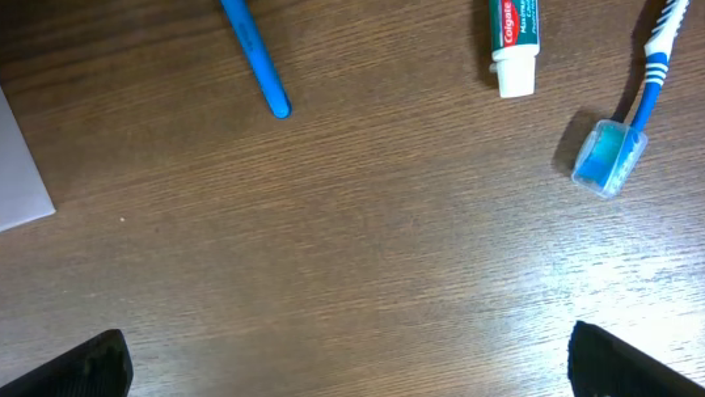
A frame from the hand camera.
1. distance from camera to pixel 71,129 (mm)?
About 251 millimeters
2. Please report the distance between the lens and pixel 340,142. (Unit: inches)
About 9.6 inches
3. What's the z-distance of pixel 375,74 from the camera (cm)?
About 23.6 centimeters
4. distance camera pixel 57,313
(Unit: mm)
About 274 millimeters
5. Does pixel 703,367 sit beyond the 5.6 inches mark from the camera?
Yes
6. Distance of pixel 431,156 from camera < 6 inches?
No
